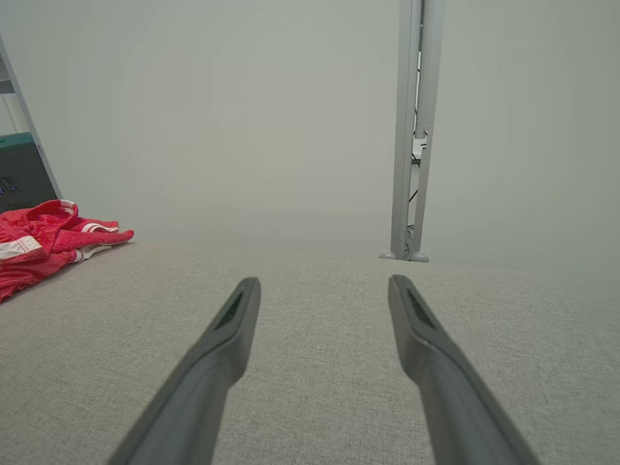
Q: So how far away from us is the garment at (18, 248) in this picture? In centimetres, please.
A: 40.0
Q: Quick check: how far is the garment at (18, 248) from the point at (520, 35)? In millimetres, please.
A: 798
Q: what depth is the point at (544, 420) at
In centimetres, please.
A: 19.2
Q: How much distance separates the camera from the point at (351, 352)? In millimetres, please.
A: 260
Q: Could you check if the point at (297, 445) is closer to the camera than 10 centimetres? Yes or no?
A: No.
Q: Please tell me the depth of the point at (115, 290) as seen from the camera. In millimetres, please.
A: 390
